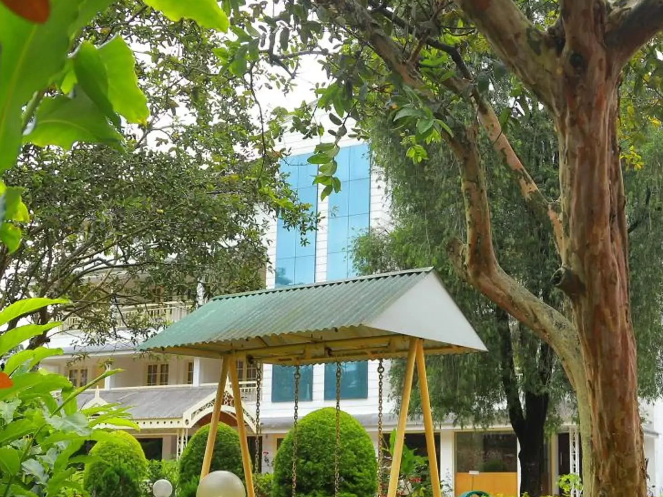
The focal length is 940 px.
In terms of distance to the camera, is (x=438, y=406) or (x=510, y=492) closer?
(x=438, y=406)

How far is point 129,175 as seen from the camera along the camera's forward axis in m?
14.6

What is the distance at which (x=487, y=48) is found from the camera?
9982 millimetres

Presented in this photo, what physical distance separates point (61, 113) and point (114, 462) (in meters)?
17.5

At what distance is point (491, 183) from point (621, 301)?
38.1 ft

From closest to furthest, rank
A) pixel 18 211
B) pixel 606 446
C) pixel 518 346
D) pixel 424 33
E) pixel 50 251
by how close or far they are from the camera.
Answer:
pixel 18 211, pixel 606 446, pixel 424 33, pixel 50 251, pixel 518 346

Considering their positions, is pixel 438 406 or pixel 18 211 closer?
pixel 18 211

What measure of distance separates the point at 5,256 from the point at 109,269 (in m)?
1.66

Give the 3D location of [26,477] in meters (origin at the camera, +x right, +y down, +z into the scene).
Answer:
(-1.81, 1.38, 5.86)

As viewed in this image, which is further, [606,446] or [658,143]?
[658,143]

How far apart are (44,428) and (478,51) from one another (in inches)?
245

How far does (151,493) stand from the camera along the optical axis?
19515 mm

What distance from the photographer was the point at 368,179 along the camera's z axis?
3312 cm

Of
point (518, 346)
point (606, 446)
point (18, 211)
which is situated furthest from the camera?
point (518, 346)

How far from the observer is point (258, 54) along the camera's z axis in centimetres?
789

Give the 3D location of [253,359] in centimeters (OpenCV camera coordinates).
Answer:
(-86, 126, 1081)

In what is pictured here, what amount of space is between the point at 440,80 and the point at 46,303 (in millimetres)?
4394

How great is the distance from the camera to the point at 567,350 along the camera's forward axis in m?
6.84

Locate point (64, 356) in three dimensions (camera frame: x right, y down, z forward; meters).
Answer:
(-9.36, 3.88, 34.85)

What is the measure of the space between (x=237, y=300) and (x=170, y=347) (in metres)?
1.04

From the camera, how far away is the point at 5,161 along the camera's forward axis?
2139mm

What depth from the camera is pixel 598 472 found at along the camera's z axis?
5.85m

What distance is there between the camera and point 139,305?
57.0 feet
